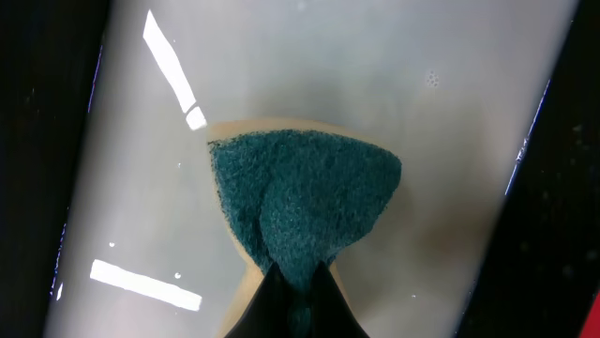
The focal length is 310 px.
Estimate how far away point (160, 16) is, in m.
0.12
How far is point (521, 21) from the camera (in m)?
0.12
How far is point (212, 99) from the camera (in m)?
0.12
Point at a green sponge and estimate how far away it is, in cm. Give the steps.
Pixel: (307, 181)
Edge pixels: (244, 134), (357, 241)
Apparent size = sqrt((357 - 244)^2 + (241 - 134)^2) = 156 px
Real size ≈ 5.3 cm
Distance = focal length * real size / apparent size = 310 * 5.3 / 156 = 10.5 cm
